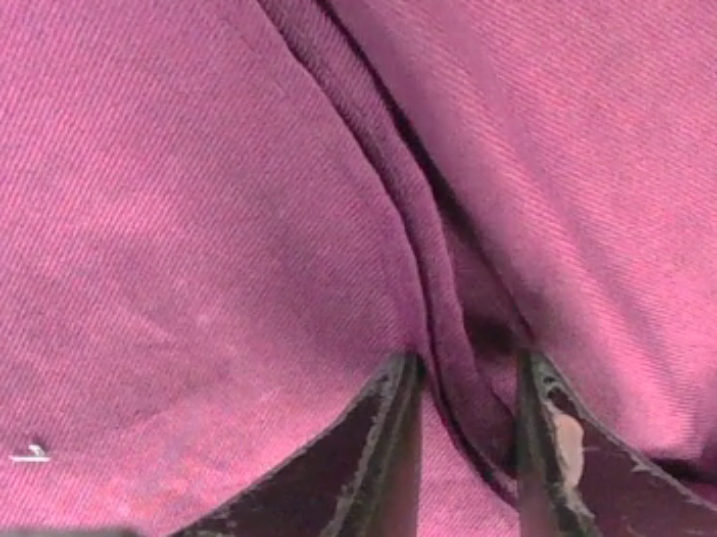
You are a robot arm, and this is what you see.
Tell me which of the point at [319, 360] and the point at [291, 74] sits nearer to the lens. The point at [291, 74].
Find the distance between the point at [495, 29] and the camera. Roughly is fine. Approximately 111 millimetres.
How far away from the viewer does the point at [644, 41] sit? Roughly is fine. Approximately 112 millimetres.
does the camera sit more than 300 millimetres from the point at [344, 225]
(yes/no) No.
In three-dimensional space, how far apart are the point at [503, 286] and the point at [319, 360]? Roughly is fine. Approximately 34 millimetres.
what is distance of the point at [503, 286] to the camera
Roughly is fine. Approximately 135 millimetres.
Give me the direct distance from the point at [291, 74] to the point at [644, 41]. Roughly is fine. Approximately 47 millimetres.
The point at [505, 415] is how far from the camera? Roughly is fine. Approximately 149 millimetres.
